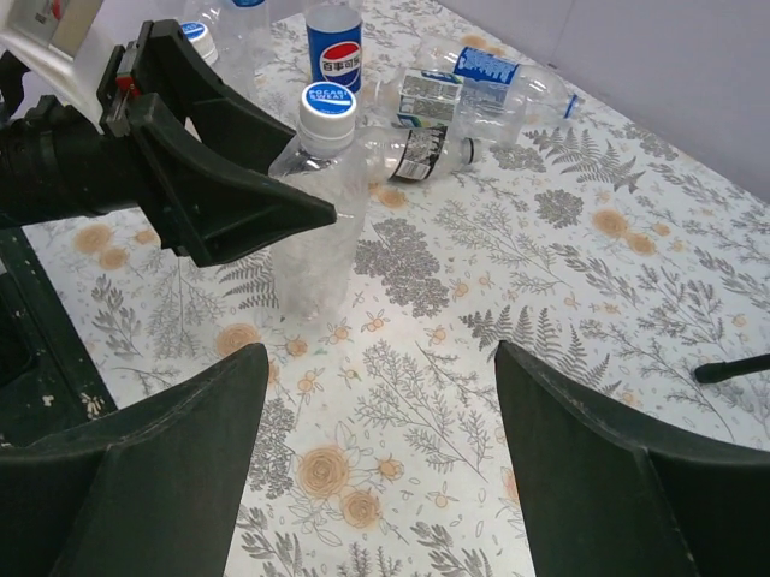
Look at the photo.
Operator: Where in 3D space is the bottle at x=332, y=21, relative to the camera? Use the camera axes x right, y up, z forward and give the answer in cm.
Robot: -5.4, 27.9, 47.9
